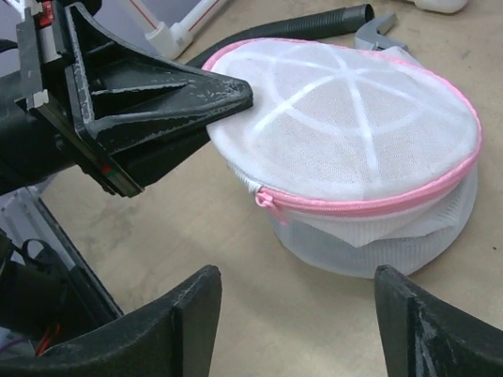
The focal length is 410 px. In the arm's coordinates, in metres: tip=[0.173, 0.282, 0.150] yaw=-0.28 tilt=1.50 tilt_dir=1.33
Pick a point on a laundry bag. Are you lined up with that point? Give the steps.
Laundry bag: pixel (350, 149)
Going straight down, the gripper lands at: (404, 367)
Offset right in the picture ~ 0.017 m, ignoring height (the point only appears left of the landing spot because of the viewpoint)
Offset up in the picture ~ 0.076 m
Picture right, in the arm's axes = (cos(yaw), sin(yaw)) = (cos(-0.28), sin(-0.28)) = (0.961, -0.276)
Picture up, in the arm's axes = (-sin(yaw), cos(yaw)) = (0.276, 0.961)
Move = offset right * picture right + offset up * picture up = 0.017 * (0.961, -0.276) + 0.076 * (0.276, 0.961) = (0.037, 0.068) m
Target = tip + move = (0.173, 0.282) + (0.037, 0.068) = (0.210, 0.350) m
Length of the move = sqrt(0.037**2 + 0.068**2) = 0.077 m
Lined up (within 0.02 m)? 0.077 >= 0.02, so no
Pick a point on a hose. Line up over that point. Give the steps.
Hose: pixel (314, 27)
Going straight down, the gripper lands at: (404, 367)
Offset right in the picture ~ -0.038 m
Offset up in the picture ~ 0.361 m
Picture right, in the arm's axes = (cos(yaw), sin(yaw)) = (cos(-0.28), sin(-0.28)) = (0.961, -0.276)
Picture up, in the arm's axes = (-sin(yaw), cos(yaw)) = (0.276, 0.961)
Move = offset right * picture right + offset up * picture up = -0.038 * (0.961, -0.276) + 0.361 * (0.276, 0.961) = (0.063, 0.357) m
Target = tip + move = (0.173, 0.282) + (0.063, 0.357) = (0.236, 0.639) m
Length of the move = sqrt(0.063**2 + 0.357**2) = 0.363 m
Lined up to begin with (within 0.02 m)? 0.363 >= 0.02, so no
